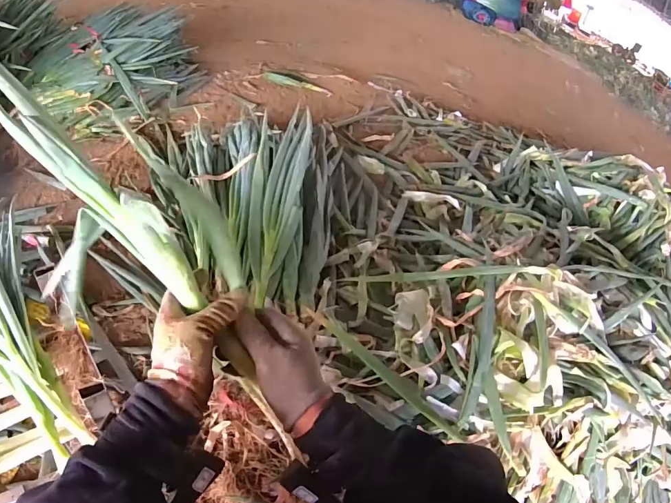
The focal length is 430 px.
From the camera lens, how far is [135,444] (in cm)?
28.8

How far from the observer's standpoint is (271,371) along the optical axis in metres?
0.376

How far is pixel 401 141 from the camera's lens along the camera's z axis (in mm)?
1707

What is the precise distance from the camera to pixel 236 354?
1.359 feet

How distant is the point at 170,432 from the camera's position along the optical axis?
1.018 feet

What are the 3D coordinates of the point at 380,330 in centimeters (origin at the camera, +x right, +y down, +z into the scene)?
(11.0, 18.4, 99.7)

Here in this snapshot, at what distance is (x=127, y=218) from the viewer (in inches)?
13.97

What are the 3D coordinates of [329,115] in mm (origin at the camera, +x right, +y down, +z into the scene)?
(-6, -584, 1762)

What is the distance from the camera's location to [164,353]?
345mm

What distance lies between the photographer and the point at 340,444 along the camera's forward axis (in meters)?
0.352

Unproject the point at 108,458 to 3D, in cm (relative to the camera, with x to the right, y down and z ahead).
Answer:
(-17.6, 16.6, 27.3)

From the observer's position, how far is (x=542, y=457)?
2.581 feet
